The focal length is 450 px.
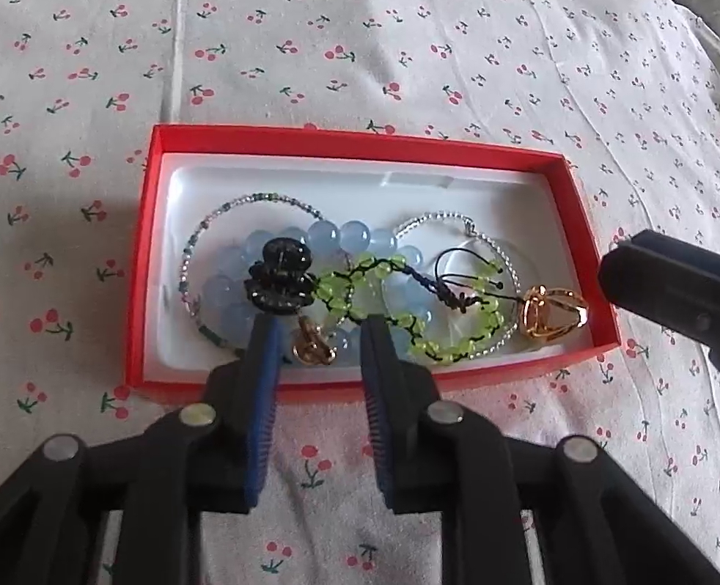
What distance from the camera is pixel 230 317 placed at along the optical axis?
141 mm

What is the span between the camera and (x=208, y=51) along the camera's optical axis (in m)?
0.225

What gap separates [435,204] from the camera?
182mm

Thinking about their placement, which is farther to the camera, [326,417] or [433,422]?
[326,417]

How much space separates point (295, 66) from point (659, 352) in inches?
10.77

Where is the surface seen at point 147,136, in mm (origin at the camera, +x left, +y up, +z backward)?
(103, 74, -193)

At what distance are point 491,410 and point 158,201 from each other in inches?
6.30

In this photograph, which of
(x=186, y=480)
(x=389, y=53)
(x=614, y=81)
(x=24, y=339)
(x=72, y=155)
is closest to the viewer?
(x=186, y=480)

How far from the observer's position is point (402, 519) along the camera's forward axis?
161 millimetres

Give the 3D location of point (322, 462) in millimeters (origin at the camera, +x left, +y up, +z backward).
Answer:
(13, -65, -164)

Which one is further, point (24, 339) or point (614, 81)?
point (614, 81)

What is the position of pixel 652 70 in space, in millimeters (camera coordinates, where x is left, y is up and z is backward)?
(-313, 211, -355)

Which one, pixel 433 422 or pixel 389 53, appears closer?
pixel 433 422

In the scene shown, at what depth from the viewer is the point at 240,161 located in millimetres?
158

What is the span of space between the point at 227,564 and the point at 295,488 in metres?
0.040

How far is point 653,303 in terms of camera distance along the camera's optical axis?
0.109m

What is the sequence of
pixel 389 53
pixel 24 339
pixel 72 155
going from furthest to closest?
pixel 389 53 > pixel 72 155 > pixel 24 339

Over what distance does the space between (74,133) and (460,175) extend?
0.186 metres

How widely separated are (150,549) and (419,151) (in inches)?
6.39

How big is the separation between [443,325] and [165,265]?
0.319 feet

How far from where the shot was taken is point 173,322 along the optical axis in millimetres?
136

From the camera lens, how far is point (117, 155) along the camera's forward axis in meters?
0.185

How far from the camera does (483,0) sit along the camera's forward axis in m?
0.299
